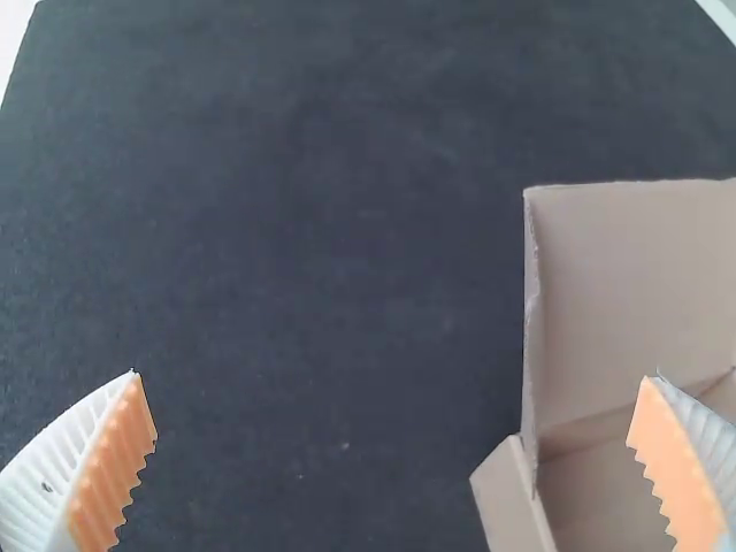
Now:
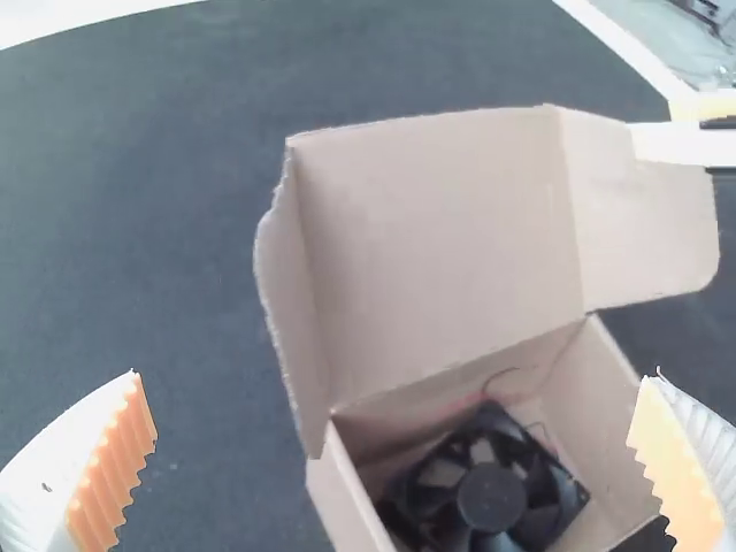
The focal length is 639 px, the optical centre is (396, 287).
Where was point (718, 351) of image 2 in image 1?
out of view
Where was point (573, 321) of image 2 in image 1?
[720, 370]
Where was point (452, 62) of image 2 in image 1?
[622, 64]
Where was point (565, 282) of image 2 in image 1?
[722, 337]
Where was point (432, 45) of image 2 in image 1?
[604, 41]
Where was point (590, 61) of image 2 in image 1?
out of view
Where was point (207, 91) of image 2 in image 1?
[388, 58]
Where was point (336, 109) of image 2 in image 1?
[516, 99]
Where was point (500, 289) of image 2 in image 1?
[674, 340]
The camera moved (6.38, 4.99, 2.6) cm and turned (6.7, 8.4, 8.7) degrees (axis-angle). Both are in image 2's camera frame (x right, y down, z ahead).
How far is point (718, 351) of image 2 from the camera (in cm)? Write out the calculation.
Match in image 1: out of view, so can't triangulate
Estimated depth ≈ 49.3 cm
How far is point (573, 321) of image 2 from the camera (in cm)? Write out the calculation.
Match in image 1: (720, 370)
Lens distortion: too large to triangulate
Estimated depth ≈ 35.9 cm
